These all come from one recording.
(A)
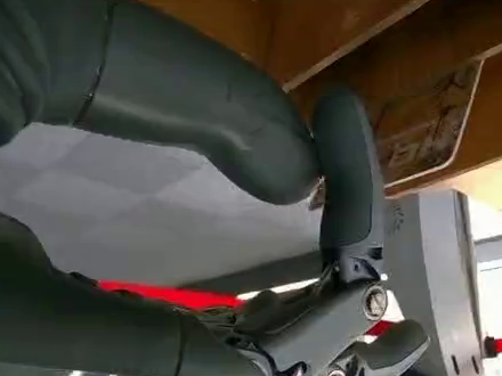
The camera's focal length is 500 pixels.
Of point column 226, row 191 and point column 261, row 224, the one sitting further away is point column 261, row 224.
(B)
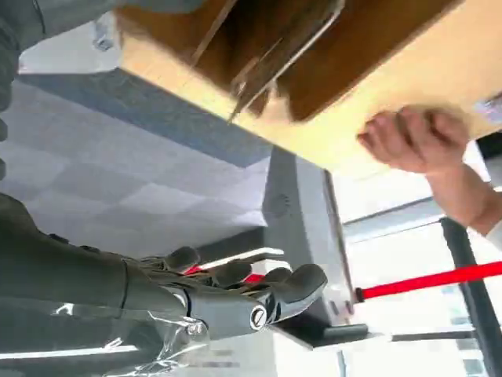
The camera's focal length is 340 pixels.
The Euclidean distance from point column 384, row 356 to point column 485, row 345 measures 3 feet.
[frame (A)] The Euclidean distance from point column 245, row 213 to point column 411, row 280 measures 6 feet.
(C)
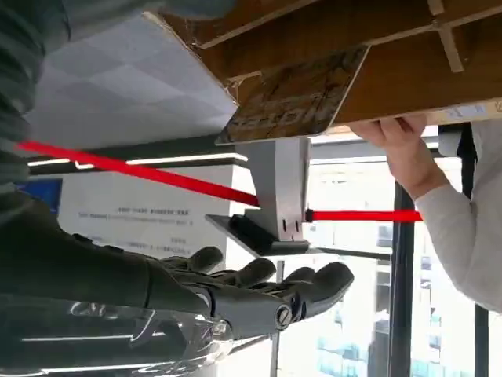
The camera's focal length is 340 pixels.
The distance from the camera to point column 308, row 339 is 13 feet.
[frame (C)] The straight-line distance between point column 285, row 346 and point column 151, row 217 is 7 feet.
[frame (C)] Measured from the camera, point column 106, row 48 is 6 feet away.
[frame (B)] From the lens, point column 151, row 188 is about 8 feet away.
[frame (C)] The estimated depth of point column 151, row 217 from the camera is 13 feet.
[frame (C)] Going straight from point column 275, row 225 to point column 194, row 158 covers 9 feet.
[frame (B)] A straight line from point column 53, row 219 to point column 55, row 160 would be 3 feet long.
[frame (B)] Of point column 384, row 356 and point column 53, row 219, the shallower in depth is point column 53, row 219.
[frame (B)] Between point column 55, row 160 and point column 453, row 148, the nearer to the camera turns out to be point column 453, row 148.
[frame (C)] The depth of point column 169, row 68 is 7 feet.
